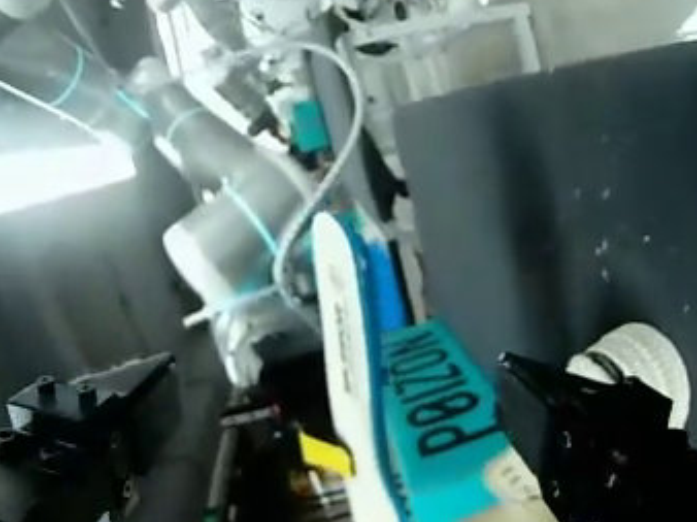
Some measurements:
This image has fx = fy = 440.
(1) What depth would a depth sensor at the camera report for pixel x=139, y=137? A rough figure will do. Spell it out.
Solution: Six hundred forty millimetres
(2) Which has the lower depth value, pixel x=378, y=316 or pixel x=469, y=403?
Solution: Pixel x=378, y=316
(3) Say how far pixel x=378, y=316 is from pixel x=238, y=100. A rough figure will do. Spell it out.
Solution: One thousand four hundred twenty-four millimetres
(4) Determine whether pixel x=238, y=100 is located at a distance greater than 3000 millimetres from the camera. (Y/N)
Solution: N
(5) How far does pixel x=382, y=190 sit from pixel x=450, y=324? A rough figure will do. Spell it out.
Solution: Seven hundred twenty-five millimetres
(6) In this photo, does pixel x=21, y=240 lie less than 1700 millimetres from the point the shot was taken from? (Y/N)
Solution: N
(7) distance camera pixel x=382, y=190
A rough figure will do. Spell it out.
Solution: One thousand three hundred seventy-nine millimetres
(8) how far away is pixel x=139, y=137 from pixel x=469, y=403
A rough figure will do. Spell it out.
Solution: Six hundred fifty-one millimetres
